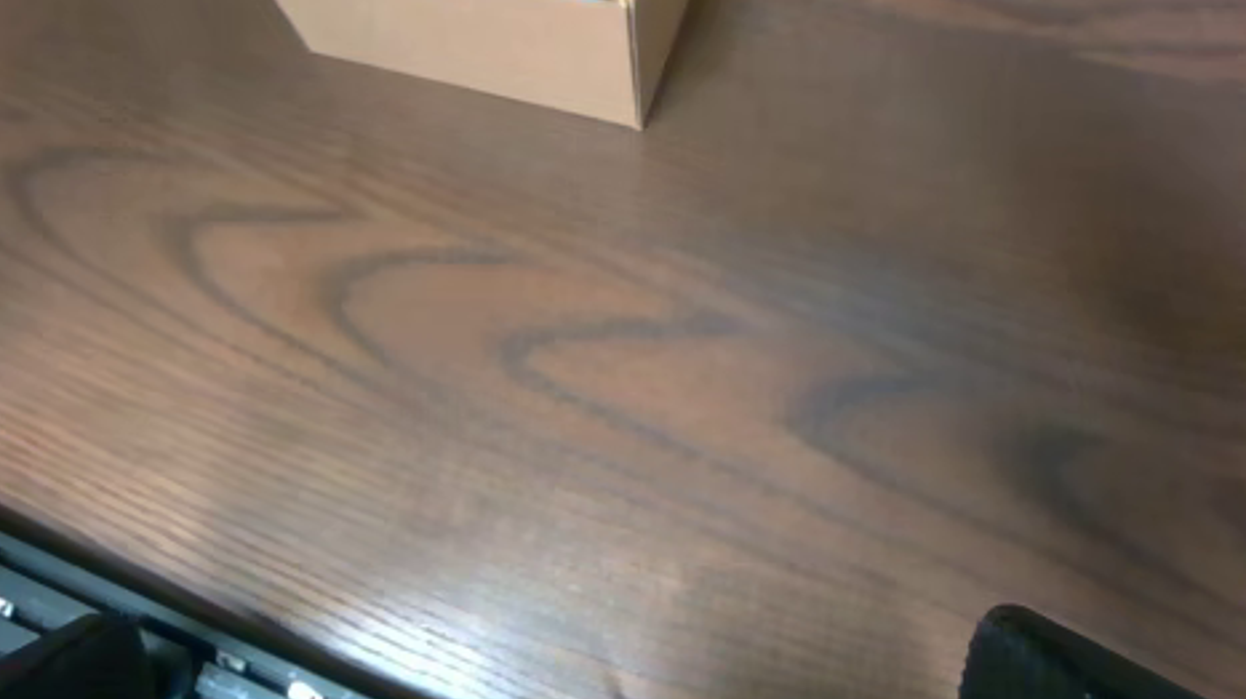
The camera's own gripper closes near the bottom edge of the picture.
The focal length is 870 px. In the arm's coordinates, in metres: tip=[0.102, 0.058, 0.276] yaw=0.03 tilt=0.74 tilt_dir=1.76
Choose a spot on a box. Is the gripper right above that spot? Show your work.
Box: pixel (476, 41)
Spot straight below the gripper: (650, 637)
Offset right in the picture ≈ -0.071 m
Offset up in the picture ≈ 0.265 m
Picture right, in the arm's axes = (cos(yaw), sin(yaw)) = (cos(0.03), sin(0.03)) = (1.000, 0.030)
Picture up, in the arm's axes = (-sin(yaw), cos(yaw)) = (-0.030, 1.000)
Move = offset right · picture right + offset up · picture up = -0.071 · (1.000, 0.030) + 0.265 · (-0.030, 1.000) = (-0.079, 0.263) m
Goal = tip + move = (0.102, 0.058) + (-0.079, 0.263) = (0.023, 0.321) m
Length of the move = √((-0.079)² + 0.263²) = 0.275 m
Lined up (within 0.02 m)? 0.275 ≥ 0.02, so no
